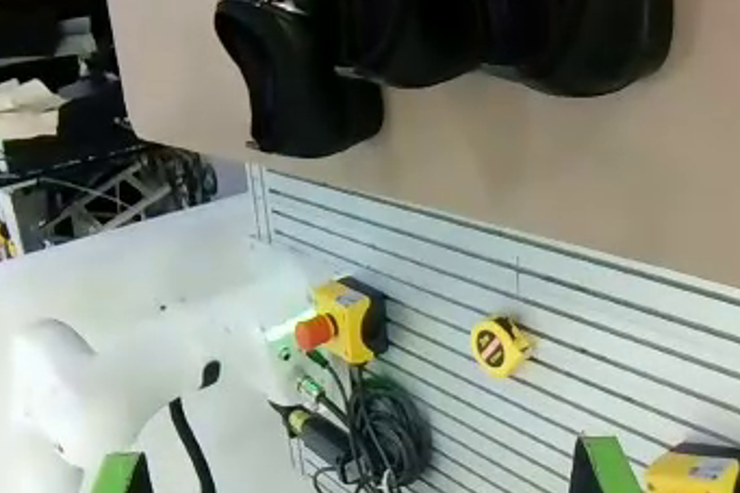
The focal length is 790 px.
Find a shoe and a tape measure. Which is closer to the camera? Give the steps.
Shoe: pixel (313, 111), depth: about 56.7 cm
Tape measure: pixel (502, 346), depth: about 74.9 cm
Comparison: 56.7 < 74.9
Closer: shoe
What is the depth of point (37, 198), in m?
3.28
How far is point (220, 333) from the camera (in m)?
0.97
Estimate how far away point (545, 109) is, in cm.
47.2
